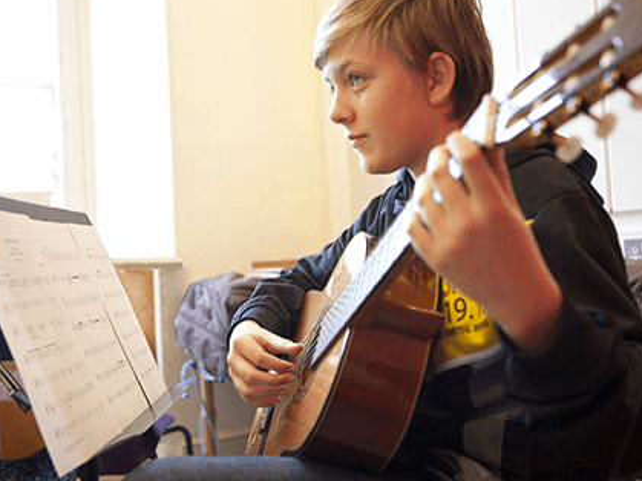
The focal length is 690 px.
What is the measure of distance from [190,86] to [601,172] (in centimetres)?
169

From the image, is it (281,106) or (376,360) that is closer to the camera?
(376,360)

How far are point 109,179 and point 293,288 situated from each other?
1914 millimetres

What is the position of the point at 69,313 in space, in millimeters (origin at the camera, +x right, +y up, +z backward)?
(-321, -93, -885)

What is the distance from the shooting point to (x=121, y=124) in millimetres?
2980

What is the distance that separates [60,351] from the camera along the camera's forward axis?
2.64 feet

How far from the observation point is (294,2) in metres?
3.13

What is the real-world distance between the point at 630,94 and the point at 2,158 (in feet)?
9.22

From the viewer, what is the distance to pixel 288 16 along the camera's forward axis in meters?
3.12

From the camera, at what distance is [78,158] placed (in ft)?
9.90

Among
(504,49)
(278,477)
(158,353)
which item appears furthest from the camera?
(158,353)

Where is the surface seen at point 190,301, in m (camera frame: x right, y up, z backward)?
(-0.49, -0.23, -2.63)

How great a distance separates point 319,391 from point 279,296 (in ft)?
1.45

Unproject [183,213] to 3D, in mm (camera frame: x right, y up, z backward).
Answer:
(-567, 110, -2840)

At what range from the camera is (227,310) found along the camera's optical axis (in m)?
2.25

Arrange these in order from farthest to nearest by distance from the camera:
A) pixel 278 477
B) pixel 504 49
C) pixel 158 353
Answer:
pixel 158 353
pixel 504 49
pixel 278 477

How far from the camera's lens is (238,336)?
1179 mm

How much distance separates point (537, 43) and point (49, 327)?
179 centimetres

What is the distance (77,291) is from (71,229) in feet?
0.51

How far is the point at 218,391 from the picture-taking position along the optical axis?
289cm

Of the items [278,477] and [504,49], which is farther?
[504,49]

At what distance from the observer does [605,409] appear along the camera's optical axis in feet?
2.02

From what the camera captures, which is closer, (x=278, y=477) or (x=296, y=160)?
(x=278, y=477)
